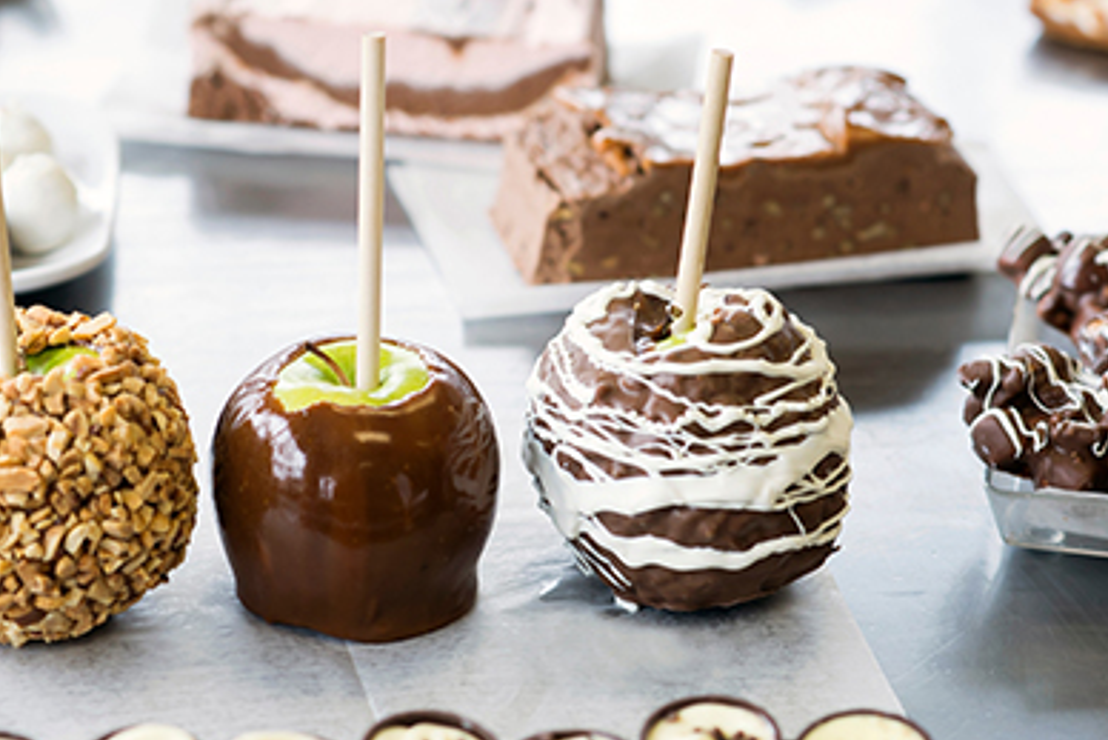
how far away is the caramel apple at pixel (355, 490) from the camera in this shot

642 mm

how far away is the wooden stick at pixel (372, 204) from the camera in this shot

633 mm

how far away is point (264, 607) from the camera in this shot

680 mm

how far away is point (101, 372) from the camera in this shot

648 mm

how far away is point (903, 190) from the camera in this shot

926 mm

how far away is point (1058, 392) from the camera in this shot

725 mm

